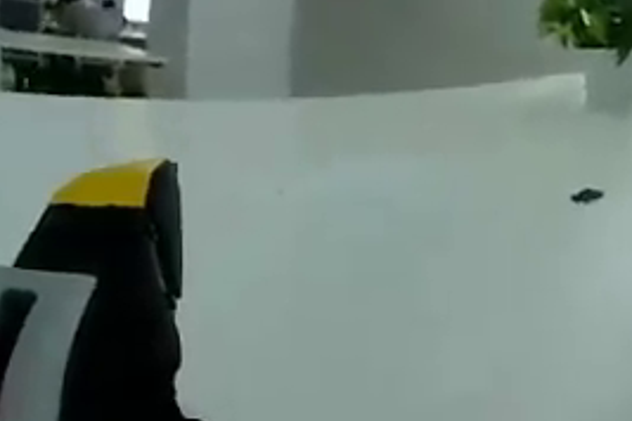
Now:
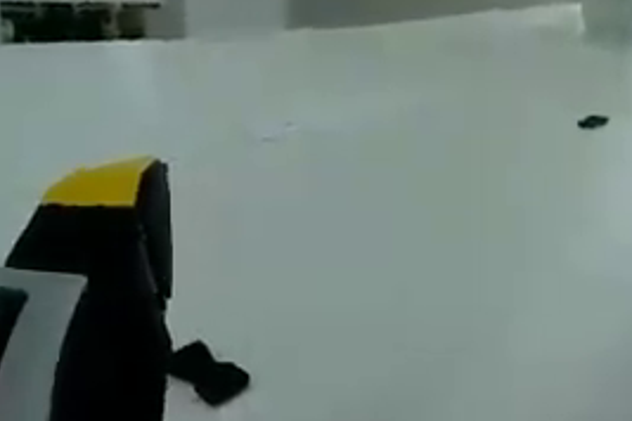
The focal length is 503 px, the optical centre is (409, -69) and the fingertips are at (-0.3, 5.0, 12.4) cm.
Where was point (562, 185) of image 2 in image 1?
[554, 255]
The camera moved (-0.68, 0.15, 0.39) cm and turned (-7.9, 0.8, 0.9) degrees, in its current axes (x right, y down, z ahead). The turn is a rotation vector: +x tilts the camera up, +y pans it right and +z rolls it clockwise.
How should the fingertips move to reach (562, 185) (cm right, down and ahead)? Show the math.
Same point in image 1: (554, 255)
Lens distortion: too large to triangulate
Depth: about 30.0 cm
Right of the camera: about 10.4 cm
Down from the camera: about 17.3 cm
Offset = (right, down, depth) - fingertips = (10.4, 17.3, 30.0) - (-0.3, 5.0, 12.4) = (10.7, 12.3, 17.6) cm
If I closed now, would that point be between the fingertips? no
